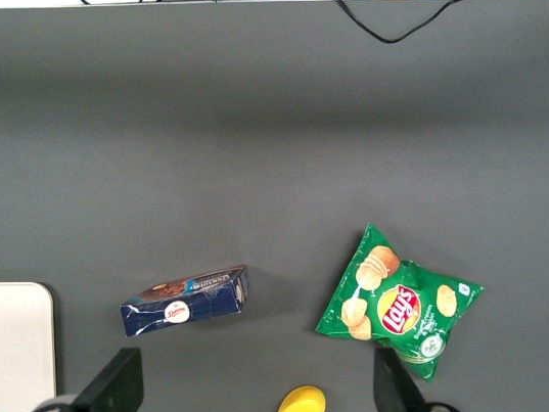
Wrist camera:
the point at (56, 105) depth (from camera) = 629 mm
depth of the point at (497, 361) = 627 mm
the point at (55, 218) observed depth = 631 mm
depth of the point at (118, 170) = 627 mm
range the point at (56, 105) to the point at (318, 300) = 498 mm
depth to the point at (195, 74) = 625 mm
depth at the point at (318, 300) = 624 mm
